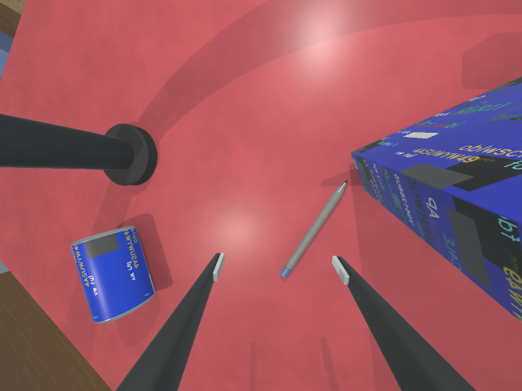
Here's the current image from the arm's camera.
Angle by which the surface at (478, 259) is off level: 90°
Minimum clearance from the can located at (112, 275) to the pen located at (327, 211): 19 cm
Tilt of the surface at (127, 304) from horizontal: 56°
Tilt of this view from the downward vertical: 15°
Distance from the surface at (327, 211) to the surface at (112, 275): 28 cm
